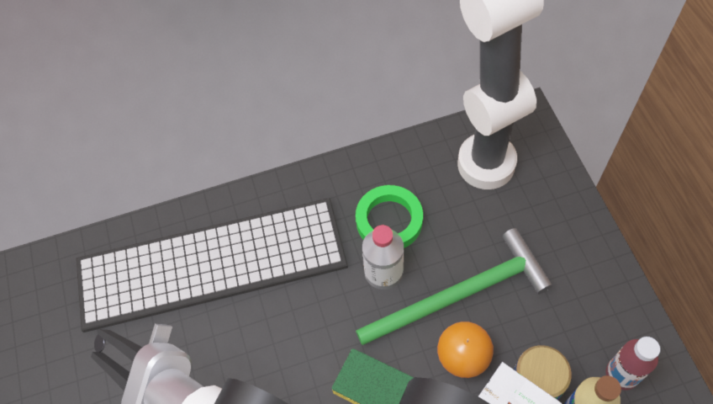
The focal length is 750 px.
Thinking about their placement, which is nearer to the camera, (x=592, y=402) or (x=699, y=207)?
(x=592, y=402)

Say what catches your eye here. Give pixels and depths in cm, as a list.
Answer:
- sponge (369, 380): 111.6 cm
- bottle (634, 362): 103.4 cm

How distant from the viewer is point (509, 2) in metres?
0.962

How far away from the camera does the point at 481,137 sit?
1.199 m

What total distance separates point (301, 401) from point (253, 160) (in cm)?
130.6

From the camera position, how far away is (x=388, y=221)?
1269 millimetres

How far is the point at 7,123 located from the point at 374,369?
1.835 m

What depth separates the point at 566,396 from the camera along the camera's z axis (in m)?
1.119

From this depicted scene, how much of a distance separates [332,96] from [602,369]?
1.506 meters

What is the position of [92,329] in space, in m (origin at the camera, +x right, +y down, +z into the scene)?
(-0.420, 0.202, 1.195)

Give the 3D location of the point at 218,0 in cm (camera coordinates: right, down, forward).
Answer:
(-49.0, -71.3, 266.3)

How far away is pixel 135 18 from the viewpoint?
2.641 metres

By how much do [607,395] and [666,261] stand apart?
0.825 m

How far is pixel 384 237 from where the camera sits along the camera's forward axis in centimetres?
110.1

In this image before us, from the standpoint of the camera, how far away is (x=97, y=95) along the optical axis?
2.488m

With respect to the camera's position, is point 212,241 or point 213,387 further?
point 212,241

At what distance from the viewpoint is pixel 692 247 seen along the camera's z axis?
154.7 centimetres
